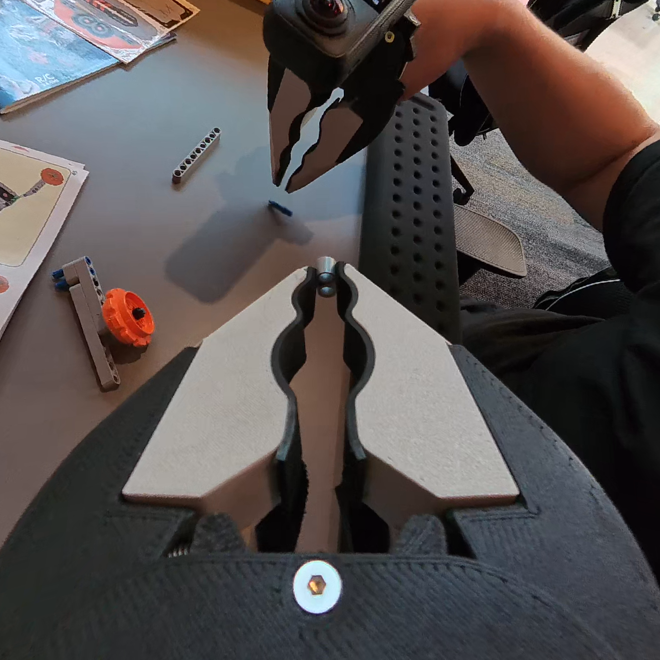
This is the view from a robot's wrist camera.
depth at the spot at (350, 524): 26.6 cm
larger camera distance the spot at (557, 27) or the spot at (26, 65): the spot at (557, 27)
viewer distance to the spot at (247, 388): 8.5 cm
distance camera to the spot at (407, 261): 36.3 cm
proximity winner the spot at (481, 143) vs the spot at (573, 374): the spot at (573, 374)
